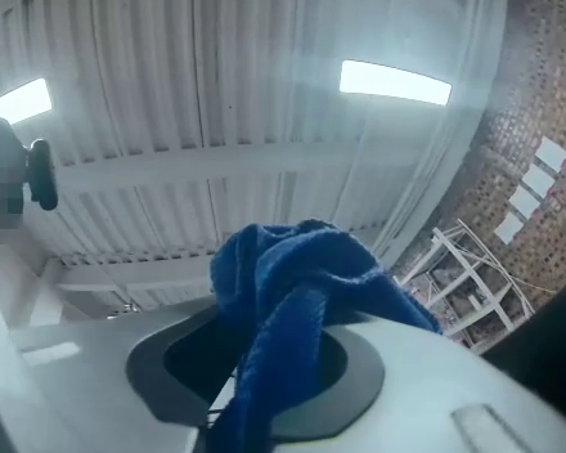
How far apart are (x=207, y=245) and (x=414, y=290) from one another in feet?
9.00

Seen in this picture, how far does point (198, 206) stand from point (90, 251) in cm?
180.4

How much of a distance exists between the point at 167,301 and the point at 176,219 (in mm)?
2287

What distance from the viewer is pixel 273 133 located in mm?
1606

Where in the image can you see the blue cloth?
[282, 286]

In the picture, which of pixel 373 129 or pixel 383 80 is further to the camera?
pixel 373 129

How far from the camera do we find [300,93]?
54.78 inches

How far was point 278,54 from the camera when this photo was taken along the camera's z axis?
111.6 cm

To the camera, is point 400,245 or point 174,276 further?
point 400,245

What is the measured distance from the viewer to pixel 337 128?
173.3 centimetres

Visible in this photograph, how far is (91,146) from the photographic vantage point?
3.638ft

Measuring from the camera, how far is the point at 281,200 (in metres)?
2.23

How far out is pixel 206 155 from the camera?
144.3cm

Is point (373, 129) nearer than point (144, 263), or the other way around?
point (373, 129)

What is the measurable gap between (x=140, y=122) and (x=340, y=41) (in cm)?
175.0

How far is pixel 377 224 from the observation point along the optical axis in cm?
322.6

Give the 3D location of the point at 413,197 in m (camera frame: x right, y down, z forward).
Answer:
(1.713, -0.334, 2.317)

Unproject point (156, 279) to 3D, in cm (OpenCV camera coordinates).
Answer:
(-165.6, 75.8, 225.9)
